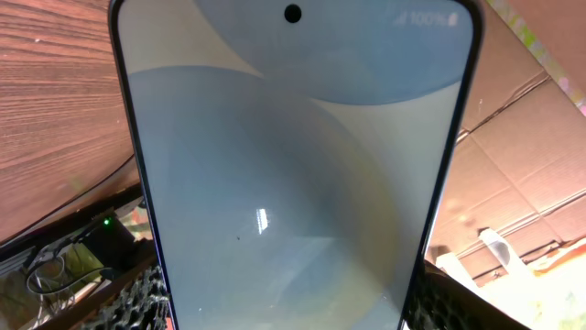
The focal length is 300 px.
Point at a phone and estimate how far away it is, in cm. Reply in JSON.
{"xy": [296, 97], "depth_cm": 6.5}
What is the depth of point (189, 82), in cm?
6.4
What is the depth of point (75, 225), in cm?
45.7
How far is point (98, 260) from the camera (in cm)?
47.2
